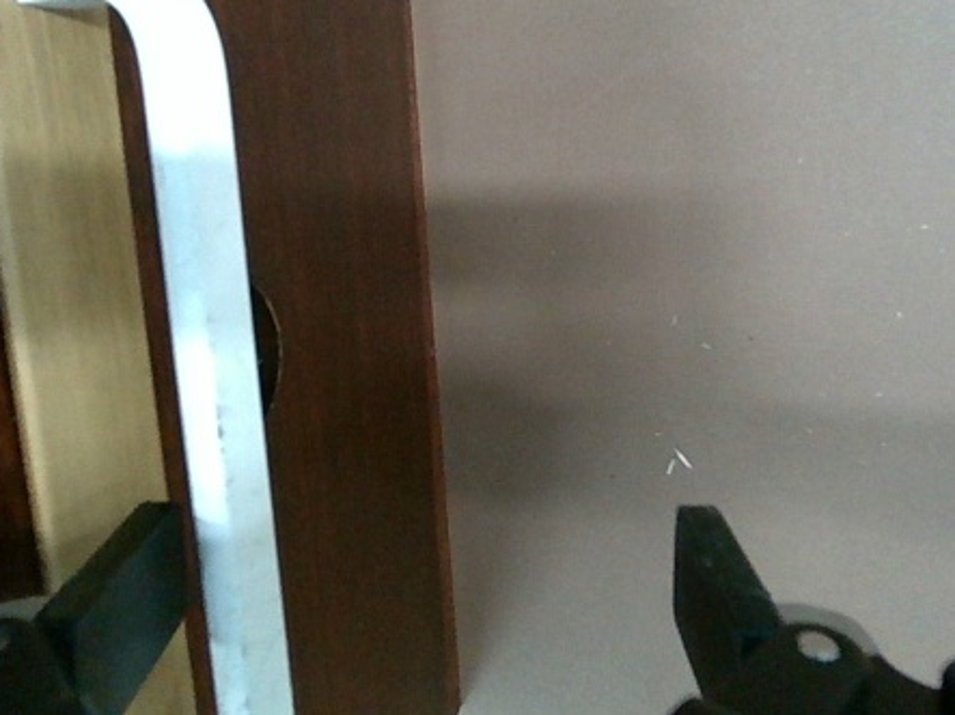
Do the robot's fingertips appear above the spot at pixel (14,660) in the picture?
yes
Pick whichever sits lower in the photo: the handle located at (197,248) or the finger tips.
the finger tips
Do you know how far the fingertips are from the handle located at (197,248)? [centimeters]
7.6
